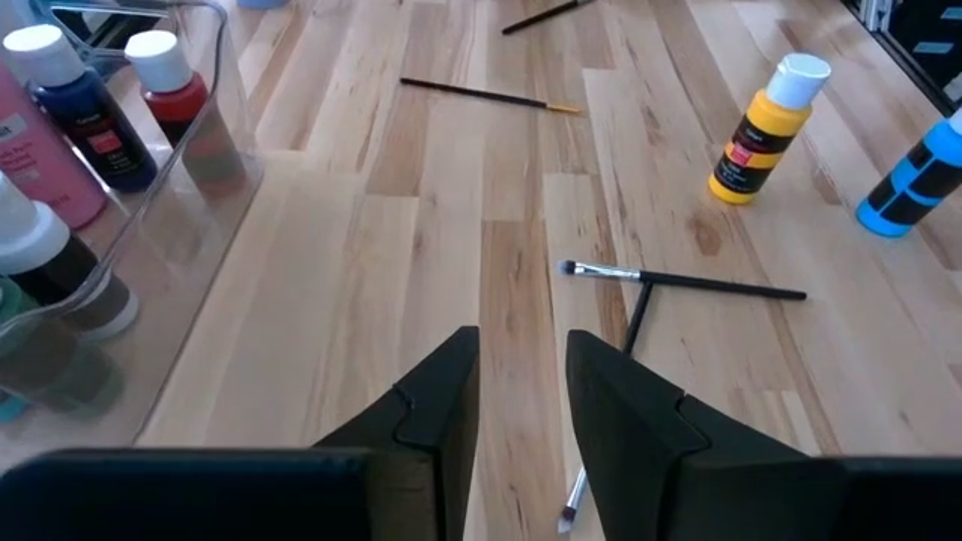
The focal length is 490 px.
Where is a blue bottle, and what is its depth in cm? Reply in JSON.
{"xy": [71, 92], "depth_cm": 27.3}
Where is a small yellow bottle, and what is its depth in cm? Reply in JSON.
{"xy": [779, 110], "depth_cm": 29.2}
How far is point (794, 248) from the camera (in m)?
0.326
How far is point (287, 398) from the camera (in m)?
0.251
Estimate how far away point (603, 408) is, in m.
0.082
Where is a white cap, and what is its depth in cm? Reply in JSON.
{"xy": [803, 72], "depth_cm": 27.4}
